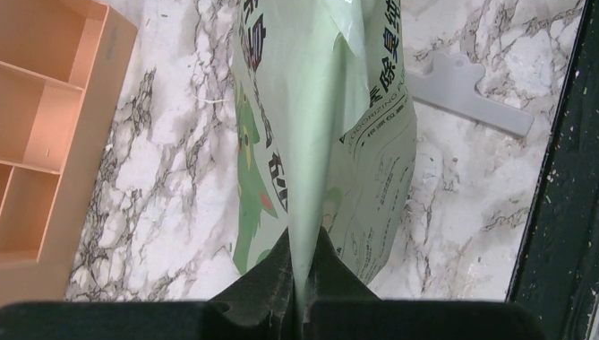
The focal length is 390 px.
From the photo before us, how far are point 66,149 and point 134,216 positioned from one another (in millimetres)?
89

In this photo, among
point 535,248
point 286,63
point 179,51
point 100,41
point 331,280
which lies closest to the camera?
point 331,280

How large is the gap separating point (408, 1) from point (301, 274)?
334 mm

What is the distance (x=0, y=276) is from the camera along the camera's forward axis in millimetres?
325

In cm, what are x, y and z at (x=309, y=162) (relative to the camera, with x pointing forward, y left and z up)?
(9.7, -0.3, 0.2)

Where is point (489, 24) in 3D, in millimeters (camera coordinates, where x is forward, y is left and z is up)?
(339, -170, 130)

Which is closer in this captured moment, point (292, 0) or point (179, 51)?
point (292, 0)

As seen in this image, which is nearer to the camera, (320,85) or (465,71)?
(320,85)

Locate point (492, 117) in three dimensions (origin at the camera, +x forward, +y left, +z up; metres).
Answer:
(0.321, -0.165, 0.045)

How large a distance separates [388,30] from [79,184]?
35.2 centimetres

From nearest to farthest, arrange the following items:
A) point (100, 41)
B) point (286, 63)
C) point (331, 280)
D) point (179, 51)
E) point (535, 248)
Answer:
point (331, 280) → point (286, 63) → point (535, 248) → point (100, 41) → point (179, 51)

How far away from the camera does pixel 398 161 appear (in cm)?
21.9

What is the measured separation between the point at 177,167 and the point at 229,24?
14.9cm

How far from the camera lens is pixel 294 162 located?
0.329 ft

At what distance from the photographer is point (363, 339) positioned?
3.1 centimetres

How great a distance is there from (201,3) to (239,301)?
0.388 m

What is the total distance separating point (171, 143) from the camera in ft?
1.280

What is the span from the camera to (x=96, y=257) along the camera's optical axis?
393 millimetres

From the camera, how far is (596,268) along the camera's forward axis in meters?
0.294

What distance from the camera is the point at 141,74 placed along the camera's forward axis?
1.336 feet

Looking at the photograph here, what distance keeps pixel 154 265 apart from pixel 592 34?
0.448m

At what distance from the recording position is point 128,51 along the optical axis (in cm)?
40.9
